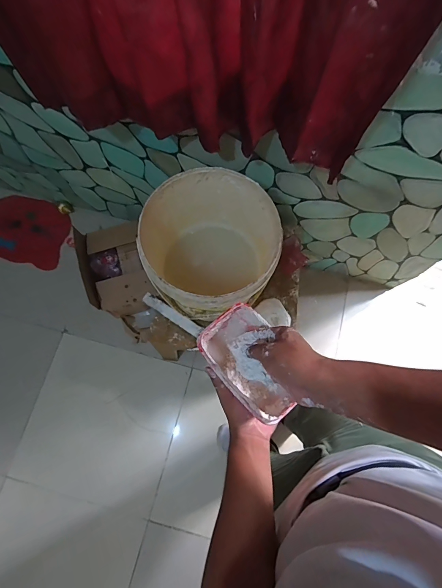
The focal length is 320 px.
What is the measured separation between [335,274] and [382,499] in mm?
1314

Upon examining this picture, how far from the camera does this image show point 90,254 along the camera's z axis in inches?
52.89

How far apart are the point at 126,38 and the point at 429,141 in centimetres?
64.1

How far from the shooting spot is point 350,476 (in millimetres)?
387

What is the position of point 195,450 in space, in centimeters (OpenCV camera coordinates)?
(-11.1, 67.1, 135.6)

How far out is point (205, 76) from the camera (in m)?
0.549

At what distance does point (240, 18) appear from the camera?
19.93 inches

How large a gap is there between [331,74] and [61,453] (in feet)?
5.211

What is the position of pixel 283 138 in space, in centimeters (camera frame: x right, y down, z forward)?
(14.1, -34.9, 71.1)

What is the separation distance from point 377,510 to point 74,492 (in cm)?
144.8

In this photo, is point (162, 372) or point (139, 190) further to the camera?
point (162, 372)

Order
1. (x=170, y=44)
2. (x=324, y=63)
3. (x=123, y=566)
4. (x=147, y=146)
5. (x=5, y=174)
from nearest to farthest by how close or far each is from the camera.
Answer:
(x=324, y=63) → (x=170, y=44) → (x=147, y=146) → (x=123, y=566) → (x=5, y=174)

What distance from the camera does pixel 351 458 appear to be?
17.84 inches

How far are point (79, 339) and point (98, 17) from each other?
1.226 metres

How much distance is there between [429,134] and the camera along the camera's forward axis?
0.673 meters

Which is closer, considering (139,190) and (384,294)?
(139,190)

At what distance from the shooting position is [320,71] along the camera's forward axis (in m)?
0.494

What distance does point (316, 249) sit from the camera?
1.329 metres

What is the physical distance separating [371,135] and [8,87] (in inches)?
38.84

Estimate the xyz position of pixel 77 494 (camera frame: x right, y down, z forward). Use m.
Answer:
(-0.598, 0.840, 1.323)

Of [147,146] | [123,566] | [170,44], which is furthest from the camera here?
[123,566]

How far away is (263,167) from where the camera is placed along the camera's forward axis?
3.063 ft

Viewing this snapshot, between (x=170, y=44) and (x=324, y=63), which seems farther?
(x=170, y=44)
